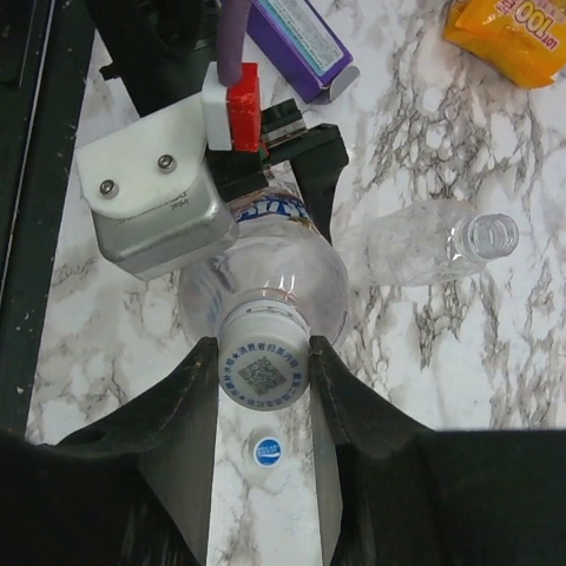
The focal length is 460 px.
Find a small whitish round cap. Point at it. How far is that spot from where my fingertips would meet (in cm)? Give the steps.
Where the fingertips would meet: at (265, 346), depth ≈ 14.9 cm
Small whitish round cap: at (264, 335), depth ≈ 13.4 cm
Ahead = object depth - fingertip depth = 13.4 - 14.9 = -1.5 cm
Right of the fingertips ≈ 0.0 cm
Down from the fingertips ≈ -0.5 cm
Straight-line distance = sqrt(ahead^2 + right^2 + down^2) = sqrt((-1.5)^2 + 0.0^2 + (-0.5)^2) = 1.6 cm
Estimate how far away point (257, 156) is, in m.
0.14
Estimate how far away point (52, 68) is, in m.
0.40
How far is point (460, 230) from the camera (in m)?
0.30
